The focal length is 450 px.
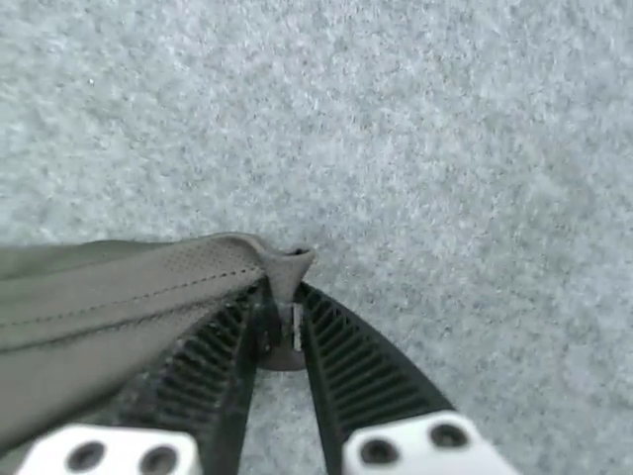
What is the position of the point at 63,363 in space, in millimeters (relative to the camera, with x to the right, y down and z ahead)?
(-72, 38, 131)

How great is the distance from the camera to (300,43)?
15.4 cm

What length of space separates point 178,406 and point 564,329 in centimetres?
14.7

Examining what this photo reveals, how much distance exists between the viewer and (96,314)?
5.14 inches

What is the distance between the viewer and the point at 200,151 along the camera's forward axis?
5.79 inches

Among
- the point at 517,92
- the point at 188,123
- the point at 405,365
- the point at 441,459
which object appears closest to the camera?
the point at 441,459

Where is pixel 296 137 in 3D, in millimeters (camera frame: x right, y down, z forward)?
(-5, -32, 153)

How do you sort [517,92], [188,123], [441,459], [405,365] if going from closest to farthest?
[441,459] < [405,365] < [188,123] < [517,92]

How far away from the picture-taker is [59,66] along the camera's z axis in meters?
0.142

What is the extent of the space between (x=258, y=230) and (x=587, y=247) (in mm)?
125

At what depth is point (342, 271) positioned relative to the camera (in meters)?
0.154

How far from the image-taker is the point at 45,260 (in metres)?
0.133

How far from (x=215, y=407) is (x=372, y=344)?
0.037m

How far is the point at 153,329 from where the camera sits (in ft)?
0.437

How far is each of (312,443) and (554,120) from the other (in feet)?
0.483

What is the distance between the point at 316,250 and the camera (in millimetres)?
153

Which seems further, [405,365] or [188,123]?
[188,123]

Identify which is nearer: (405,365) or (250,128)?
(405,365)

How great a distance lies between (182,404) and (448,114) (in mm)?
131

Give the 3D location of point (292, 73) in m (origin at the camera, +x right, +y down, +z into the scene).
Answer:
(-0.006, -0.054, 0.153)

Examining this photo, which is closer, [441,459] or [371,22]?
[441,459]

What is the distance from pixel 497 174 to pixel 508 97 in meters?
0.029

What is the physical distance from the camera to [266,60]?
152 millimetres
